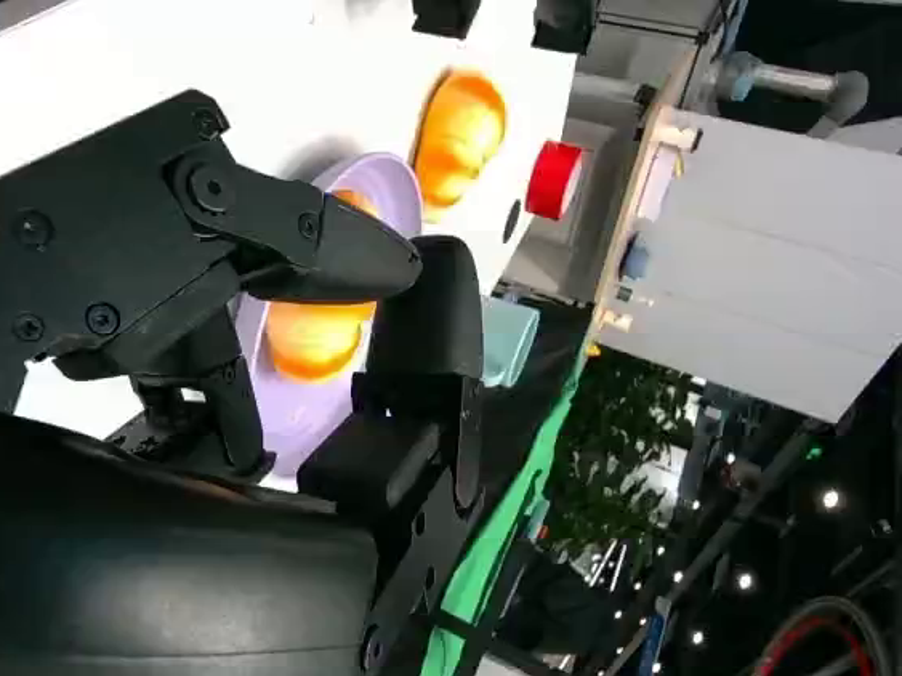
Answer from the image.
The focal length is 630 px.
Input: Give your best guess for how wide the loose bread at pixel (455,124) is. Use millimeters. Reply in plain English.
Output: The width across the loose bread at pixel (455,124) works out to 58 mm.
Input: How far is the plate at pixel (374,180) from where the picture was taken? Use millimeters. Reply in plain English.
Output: Seen from the camera, the plate at pixel (374,180) lies at a depth of 361 mm.
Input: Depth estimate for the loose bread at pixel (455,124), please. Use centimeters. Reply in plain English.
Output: The loose bread at pixel (455,124) sits 41.9 cm from the camera.
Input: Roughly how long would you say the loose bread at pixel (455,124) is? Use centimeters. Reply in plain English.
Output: The estimate for the length of the loose bread at pixel (455,124) is 9.7 cm.
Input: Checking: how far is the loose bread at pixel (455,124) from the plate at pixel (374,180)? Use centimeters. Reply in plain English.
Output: The plate at pixel (374,180) lies at a distance from the loose bread at pixel (455,124) of about 9.8 cm.
